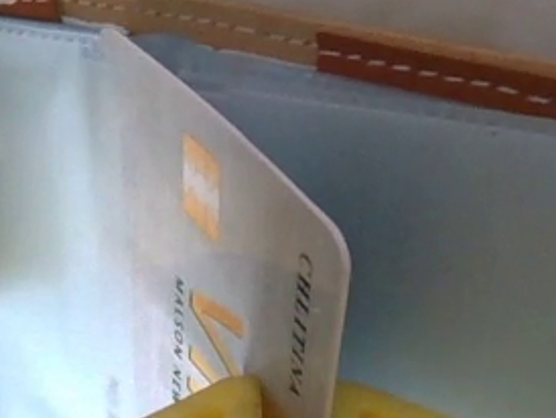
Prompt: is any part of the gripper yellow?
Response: Yes, the tips are.

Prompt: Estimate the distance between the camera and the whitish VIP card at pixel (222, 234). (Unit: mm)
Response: Roughly 96 mm.

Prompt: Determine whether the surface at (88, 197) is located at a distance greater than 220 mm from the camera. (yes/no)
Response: No.

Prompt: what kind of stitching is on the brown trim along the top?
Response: It has a dashed line of light-colored stitches.

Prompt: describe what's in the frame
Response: A pale card with gold and dark markings is held by yellow gripper tips against a light blue surface with brown stitched trim along the top.

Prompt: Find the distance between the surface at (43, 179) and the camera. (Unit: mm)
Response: I'd estimate 124 mm.

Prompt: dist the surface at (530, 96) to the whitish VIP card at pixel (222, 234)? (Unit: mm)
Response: ~39 mm

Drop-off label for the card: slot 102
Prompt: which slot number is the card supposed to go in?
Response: The card goes in slot 102.

